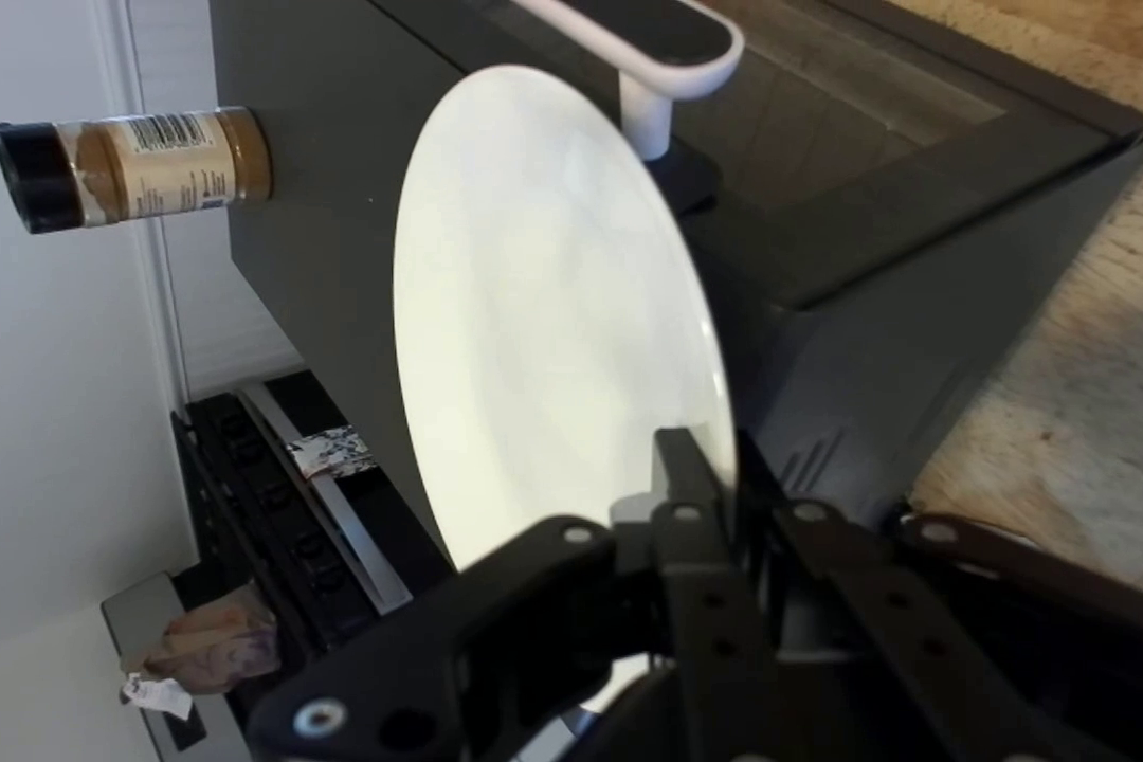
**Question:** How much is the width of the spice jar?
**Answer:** It measures about 4.4 cm.

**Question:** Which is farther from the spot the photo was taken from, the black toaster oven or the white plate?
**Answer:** The farther one is the black toaster oven.

